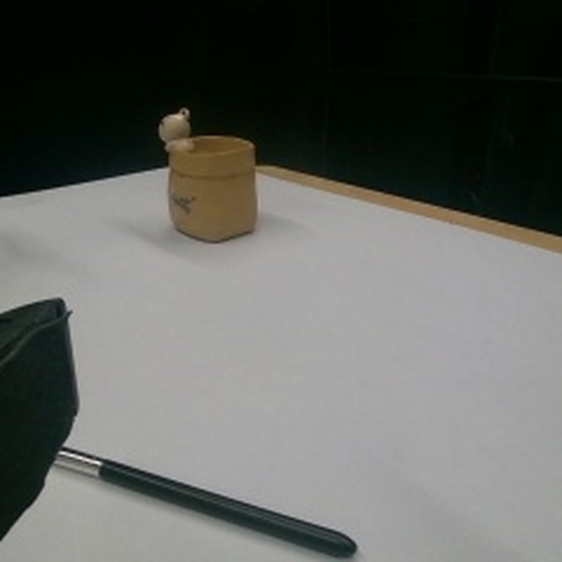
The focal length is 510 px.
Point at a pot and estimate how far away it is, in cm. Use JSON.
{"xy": [211, 186], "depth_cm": 42.2}
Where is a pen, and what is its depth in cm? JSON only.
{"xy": [202, 499], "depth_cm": 18.7}
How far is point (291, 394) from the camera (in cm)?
25.4
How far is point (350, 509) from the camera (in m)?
0.192
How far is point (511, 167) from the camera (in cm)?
158.0
